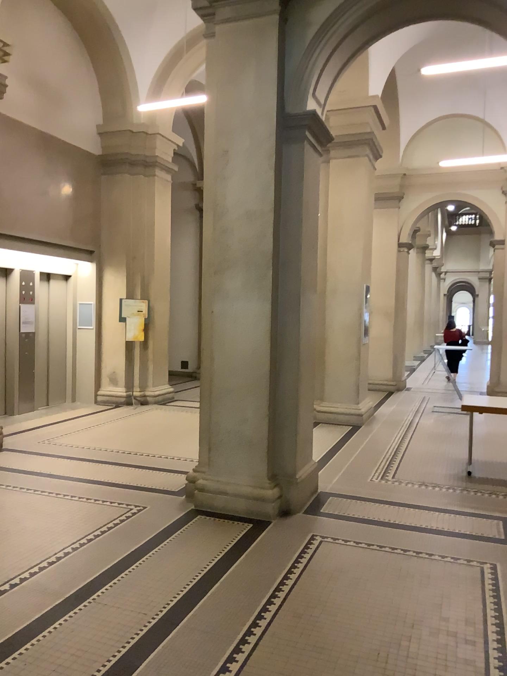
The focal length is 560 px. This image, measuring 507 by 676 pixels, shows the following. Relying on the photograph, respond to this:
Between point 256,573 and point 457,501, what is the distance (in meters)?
2.13

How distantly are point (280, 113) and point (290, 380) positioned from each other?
7.01 feet

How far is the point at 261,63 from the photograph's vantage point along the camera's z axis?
4.43 m

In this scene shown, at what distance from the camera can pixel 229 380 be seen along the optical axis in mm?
4609

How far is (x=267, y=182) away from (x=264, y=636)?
124 inches

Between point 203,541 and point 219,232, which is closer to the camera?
point 203,541

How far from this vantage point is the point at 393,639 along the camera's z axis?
279cm

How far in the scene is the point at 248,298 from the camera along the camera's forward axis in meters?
4.51

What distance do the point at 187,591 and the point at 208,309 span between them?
7.36 ft

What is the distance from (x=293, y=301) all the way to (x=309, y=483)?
1560 millimetres

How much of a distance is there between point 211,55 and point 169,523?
3723mm

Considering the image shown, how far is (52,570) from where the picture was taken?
341cm

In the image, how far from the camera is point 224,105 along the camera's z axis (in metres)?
4.57

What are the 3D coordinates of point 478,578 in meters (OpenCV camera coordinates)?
(1.37, 1.51, 3.42)

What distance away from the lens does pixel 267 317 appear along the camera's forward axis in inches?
175

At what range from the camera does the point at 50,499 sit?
4.60 m

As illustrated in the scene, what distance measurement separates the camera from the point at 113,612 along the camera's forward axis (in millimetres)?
2961

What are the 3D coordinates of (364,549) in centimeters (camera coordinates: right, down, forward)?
(76, 149, 382)

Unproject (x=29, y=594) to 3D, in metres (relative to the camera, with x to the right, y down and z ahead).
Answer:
(-1.24, 1.47, 3.12)
